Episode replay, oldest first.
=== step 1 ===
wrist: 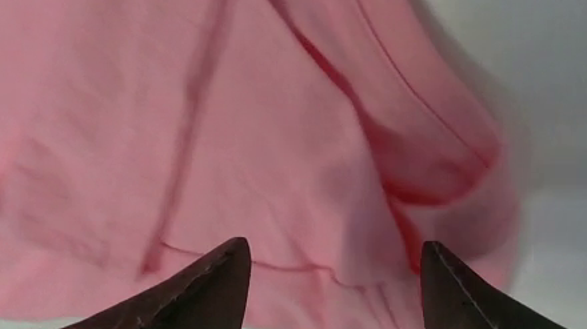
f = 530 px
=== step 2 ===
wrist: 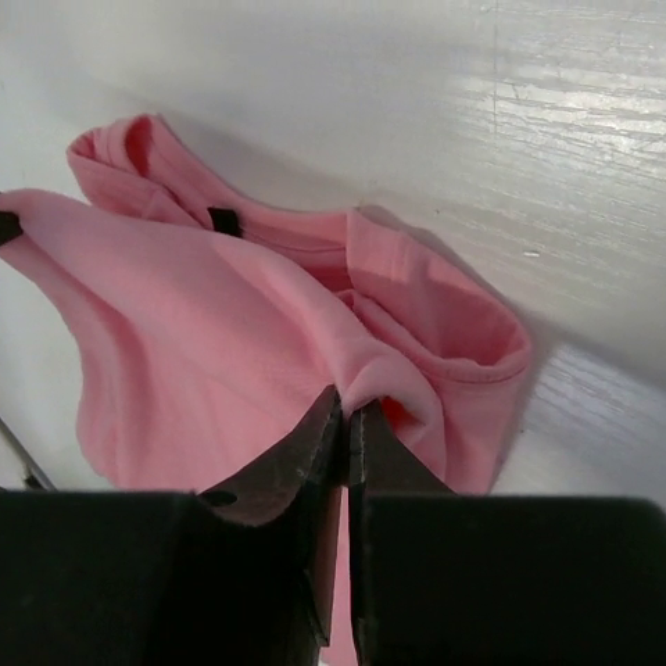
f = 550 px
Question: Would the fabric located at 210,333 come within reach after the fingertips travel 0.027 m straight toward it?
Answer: nope

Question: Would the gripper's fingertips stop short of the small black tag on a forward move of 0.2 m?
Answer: nope

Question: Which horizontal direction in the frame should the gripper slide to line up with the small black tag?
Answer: left

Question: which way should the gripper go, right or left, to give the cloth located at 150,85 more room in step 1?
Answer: right

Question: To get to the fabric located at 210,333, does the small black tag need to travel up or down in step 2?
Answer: down

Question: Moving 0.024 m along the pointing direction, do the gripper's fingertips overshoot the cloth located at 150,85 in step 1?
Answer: nope

